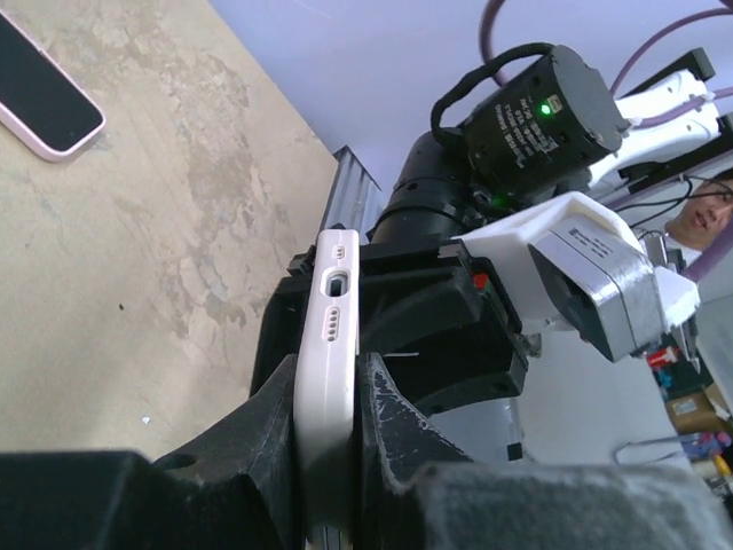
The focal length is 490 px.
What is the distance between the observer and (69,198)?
35.5cm

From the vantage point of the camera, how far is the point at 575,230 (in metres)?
0.187

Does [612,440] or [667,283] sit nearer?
[667,283]

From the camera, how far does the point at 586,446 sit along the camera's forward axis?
2.631m

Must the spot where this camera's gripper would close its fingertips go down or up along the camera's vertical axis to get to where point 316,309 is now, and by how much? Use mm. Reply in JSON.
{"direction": "up", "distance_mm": 19}

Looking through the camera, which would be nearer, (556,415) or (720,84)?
(720,84)

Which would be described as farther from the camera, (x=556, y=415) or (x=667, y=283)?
(x=556, y=415)

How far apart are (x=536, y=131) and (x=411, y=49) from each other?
0.534 metres

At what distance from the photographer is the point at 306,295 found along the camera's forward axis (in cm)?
21.4

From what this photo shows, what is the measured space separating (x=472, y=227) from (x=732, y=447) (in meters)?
2.880

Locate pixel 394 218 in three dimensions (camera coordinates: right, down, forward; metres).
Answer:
(0.014, -0.029, 0.249)

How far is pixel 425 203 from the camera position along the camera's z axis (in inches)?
9.79

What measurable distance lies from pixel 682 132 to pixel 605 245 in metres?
0.284

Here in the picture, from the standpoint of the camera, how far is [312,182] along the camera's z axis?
0.681 m

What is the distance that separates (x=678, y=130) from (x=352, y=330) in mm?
395

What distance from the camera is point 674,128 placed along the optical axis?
0.385m

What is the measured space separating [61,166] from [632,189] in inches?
20.13

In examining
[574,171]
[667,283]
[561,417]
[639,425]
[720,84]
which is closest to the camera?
[667,283]

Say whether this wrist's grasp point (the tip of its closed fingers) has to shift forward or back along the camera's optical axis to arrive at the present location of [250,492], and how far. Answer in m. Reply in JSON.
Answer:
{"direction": "back", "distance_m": 0.091}

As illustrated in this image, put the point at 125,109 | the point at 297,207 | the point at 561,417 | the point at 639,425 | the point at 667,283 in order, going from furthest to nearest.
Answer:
the point at 561,417 → the point at 639,425 → the point at 297,207 → the point at 125,109 → the point at 667,283

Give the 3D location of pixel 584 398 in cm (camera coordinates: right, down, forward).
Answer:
(125.2, 70.6, 281.5)

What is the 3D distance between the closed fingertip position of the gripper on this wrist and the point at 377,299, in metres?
0.049

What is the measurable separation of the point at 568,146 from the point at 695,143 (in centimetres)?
26.4

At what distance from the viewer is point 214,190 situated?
499mm

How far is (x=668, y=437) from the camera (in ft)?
8.143

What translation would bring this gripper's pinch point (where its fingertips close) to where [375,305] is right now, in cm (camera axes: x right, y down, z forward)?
(1.2, -1.5, 4.5)

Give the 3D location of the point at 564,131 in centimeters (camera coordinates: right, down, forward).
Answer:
(8.6, -6.3, 21.5)
